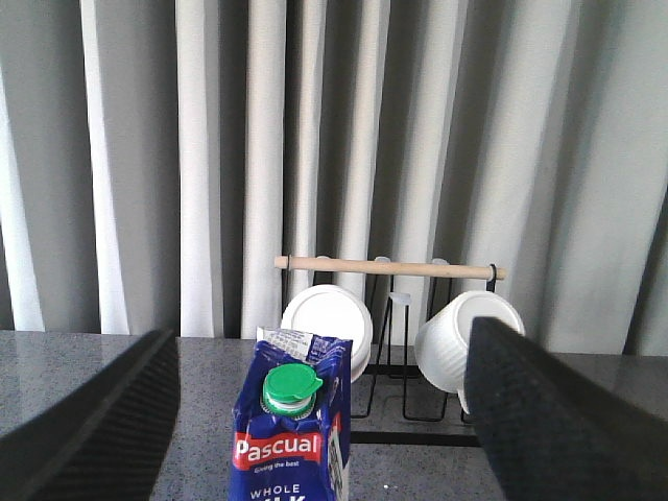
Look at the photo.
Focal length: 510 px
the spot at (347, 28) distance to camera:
59 centimeters.
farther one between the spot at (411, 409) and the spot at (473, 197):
The spot at (473, 197).
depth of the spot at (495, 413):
10 centimeters.
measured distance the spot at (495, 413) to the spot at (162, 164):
63 centimeters.
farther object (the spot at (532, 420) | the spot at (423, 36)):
The spot at (423, 36).
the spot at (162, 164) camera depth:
66 centimeters.
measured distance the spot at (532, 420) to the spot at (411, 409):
53 centimeters.
